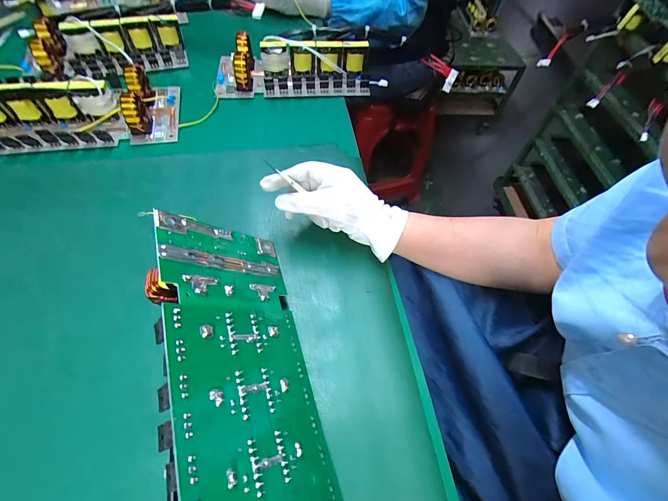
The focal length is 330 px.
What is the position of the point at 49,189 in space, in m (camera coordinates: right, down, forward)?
(-0.366, -0.079, 0.422)

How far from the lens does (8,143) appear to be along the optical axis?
443 mm

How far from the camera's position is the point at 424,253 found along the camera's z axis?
1.268ft

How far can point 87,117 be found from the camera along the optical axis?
474mm

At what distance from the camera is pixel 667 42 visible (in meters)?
0.68

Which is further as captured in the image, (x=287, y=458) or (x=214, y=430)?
(x=287, y=458)

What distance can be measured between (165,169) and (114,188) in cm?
6.5

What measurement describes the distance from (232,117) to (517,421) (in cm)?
55.4

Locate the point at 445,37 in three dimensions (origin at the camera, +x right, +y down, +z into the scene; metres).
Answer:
(0.331, -0.631, 0.971)

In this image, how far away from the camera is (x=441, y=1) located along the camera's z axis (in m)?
0.81

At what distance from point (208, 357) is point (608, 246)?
13.31 inches

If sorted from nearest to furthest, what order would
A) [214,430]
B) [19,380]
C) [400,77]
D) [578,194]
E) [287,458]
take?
1. [214,430]
2. [287,458]
3. [19,380]
4. [400,77]
5. [578,194]

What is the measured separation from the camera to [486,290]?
0.42m

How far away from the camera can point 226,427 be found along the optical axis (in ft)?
0.71

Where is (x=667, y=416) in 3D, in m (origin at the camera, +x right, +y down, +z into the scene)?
(0.215, 0.107, 0.211)

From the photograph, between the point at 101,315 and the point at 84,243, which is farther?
the point at 84,243

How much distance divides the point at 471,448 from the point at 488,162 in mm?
1609

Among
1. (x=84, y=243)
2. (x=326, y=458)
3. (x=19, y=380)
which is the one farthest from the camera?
(x=84, y=243)

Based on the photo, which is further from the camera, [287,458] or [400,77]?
[400,77]

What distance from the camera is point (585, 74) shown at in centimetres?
94.6

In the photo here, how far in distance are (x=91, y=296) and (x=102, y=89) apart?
299 millimetres

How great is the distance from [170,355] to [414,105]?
99.1 centimetres

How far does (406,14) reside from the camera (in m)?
0.74
